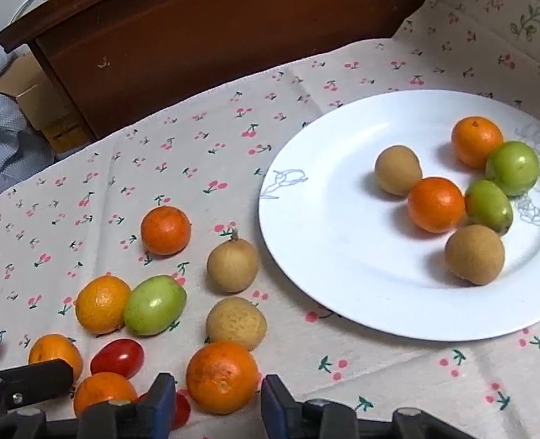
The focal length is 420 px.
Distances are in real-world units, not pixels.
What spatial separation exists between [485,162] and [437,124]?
0.061 m

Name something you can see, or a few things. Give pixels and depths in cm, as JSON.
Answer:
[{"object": "red cherry tomato", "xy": [118, 358], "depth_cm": 19.4}, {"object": "oval green fruit", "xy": [154, 304], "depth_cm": 21.0}, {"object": "white plate", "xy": [338, 268], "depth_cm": 20.5}]

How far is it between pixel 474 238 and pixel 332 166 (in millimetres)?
117

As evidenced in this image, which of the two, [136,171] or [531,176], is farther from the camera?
[136,171]

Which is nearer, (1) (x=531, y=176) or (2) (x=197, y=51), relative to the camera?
(1) (x=531, y=176)

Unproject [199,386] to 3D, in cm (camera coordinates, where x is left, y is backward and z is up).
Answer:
(2.9, -16.4, -7.0)

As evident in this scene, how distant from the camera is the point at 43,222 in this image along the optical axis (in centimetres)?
34.5

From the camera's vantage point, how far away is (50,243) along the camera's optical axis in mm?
316

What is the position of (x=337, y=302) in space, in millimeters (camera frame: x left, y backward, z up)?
(-31, -187, -37)

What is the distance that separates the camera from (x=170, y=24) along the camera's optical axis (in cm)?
39.7

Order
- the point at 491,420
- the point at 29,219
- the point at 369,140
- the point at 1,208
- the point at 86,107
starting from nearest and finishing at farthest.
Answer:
the point at 491,420 → the point at 369,140 → the point at 29,219 → the point at 1,208 → the point at 86,107

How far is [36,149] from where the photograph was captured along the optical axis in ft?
2.076

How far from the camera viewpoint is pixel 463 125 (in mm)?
231

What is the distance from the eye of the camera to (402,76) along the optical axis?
1.143 feet

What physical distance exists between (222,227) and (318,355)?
0.374ft

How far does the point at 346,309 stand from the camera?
183 millimetres

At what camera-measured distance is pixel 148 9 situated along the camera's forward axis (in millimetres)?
382

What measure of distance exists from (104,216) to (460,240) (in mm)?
258
